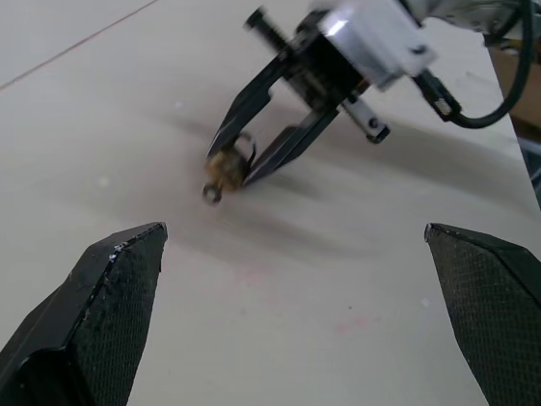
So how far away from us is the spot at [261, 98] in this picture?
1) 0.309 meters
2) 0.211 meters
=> 2)
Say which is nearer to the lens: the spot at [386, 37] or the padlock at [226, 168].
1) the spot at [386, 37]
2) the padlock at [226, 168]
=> 1)
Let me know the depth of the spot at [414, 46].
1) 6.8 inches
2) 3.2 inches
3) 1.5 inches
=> 1)
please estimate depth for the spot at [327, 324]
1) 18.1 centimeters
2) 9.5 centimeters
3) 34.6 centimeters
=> 1)
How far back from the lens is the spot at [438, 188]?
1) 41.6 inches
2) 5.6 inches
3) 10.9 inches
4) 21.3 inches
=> 3)
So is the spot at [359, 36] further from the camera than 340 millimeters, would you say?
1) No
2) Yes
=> 1)
